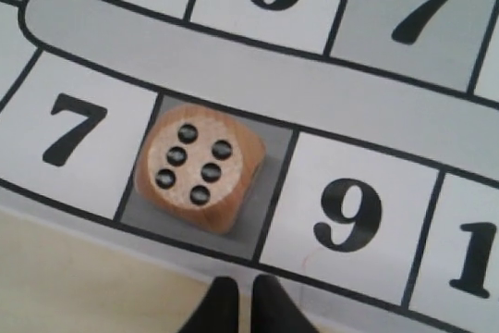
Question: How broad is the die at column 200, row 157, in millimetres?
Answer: 30mm.

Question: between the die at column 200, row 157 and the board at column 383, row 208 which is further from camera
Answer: The board.

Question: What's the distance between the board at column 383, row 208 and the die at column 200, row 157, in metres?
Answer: 0.06m.

